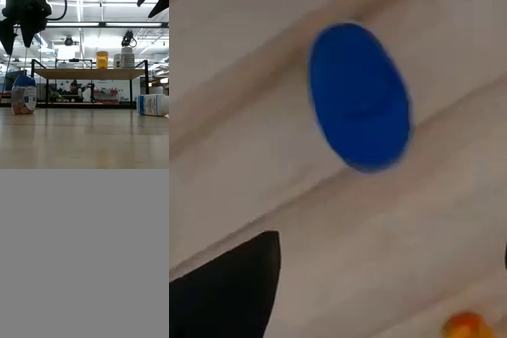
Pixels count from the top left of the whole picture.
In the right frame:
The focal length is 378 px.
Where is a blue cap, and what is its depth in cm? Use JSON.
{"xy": [360, 93], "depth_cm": 15.1}
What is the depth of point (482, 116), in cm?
25.5
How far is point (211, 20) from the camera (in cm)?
21.7
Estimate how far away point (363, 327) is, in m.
0.307
